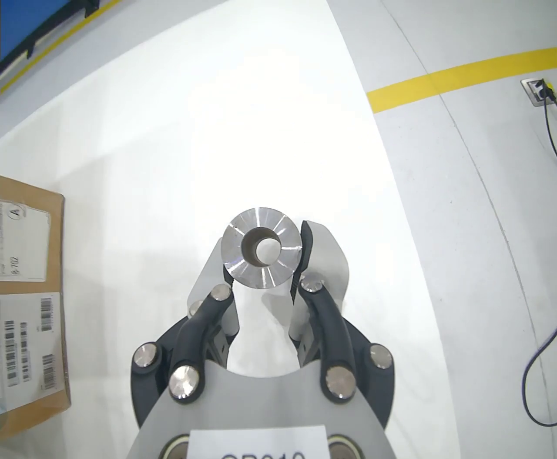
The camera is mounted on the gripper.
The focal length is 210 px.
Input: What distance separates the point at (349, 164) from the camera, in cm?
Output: 16.6
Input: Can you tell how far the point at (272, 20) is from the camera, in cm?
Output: 20.4
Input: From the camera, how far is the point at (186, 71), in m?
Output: 0.220
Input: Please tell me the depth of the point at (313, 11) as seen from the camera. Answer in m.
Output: 0.193
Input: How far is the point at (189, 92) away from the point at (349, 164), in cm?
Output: 18.4
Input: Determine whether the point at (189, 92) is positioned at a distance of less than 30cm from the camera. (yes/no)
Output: Yes.
